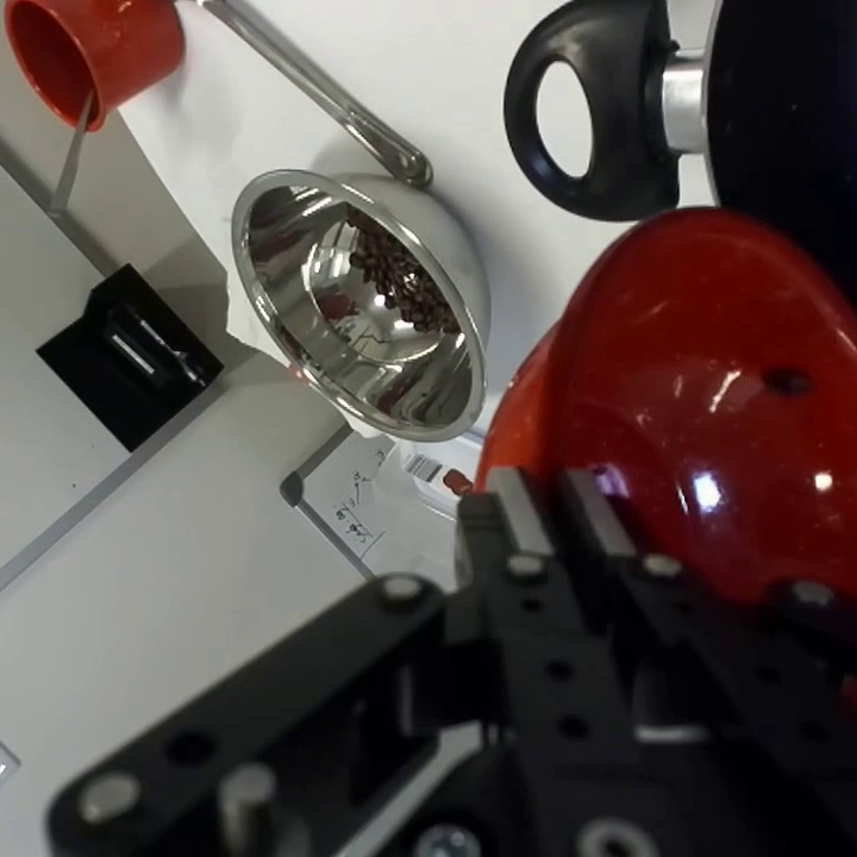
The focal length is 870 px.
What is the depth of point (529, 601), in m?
0.120
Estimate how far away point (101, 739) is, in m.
1.221
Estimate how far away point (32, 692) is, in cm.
119.6
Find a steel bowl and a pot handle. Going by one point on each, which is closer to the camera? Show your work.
Steel bowl: at (401, 376), depth ≈ 58.7 cm
Pot handle: at (601, 37), depth ≈ 28.5 cm
Comparison: 28.5 < 58.7
Closer to the camera: pot handle
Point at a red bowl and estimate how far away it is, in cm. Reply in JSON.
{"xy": [702, 388], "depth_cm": 21.9}
